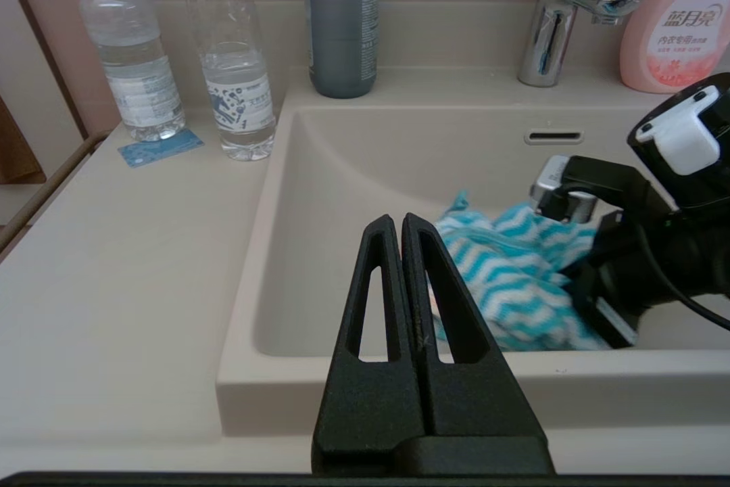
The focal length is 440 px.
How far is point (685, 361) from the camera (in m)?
0.222
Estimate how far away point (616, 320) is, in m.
0.285
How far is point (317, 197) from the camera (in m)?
0.431
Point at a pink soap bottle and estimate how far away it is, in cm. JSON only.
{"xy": [678, 34], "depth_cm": 45.1}
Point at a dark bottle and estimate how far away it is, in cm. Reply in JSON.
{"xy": [341, 75], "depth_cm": 46.2}
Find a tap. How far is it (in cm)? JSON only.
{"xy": [549, 26], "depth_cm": 46.1}
